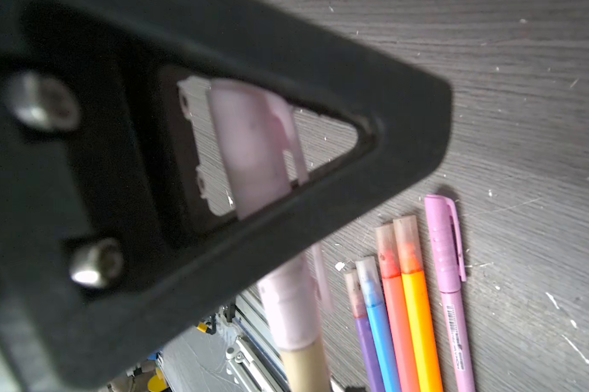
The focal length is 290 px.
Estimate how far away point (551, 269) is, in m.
0.149
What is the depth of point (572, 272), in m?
0.143
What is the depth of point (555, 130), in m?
0.136
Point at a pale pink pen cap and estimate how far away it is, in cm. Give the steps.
Location: (406, 233)
Edges: (404, 217), (412, 273)
Size in the image = sqrt((412 - 404)^2 + (273 - 217)^2) = 57 px
Real size ≈ 3.5 cm
Depth = focal length * real size / size in the image = 290 * 3.5 / 57 = 17.8 cm
